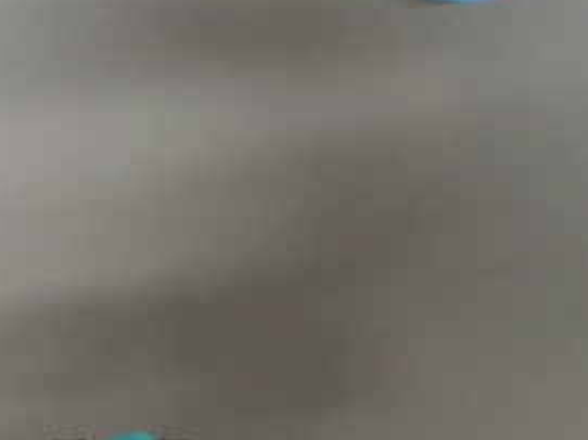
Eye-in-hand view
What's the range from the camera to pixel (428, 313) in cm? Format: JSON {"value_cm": 23.6}
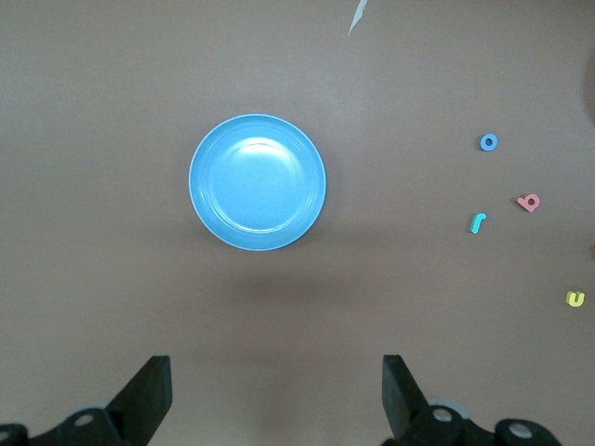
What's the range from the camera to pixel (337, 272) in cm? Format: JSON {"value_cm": 56.9}
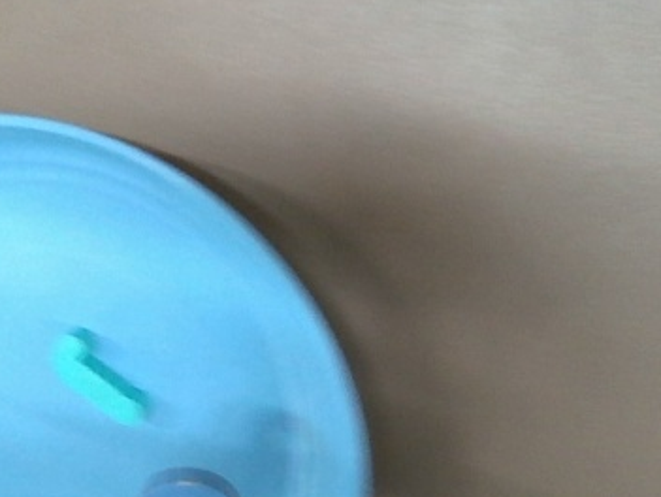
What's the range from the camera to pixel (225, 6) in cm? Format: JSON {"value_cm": 19.0}
